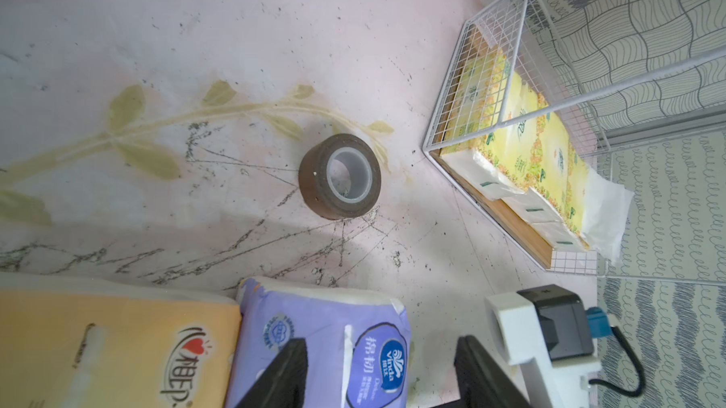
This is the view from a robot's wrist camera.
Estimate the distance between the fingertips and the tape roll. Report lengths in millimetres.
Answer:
128
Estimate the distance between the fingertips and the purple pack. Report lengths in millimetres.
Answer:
57
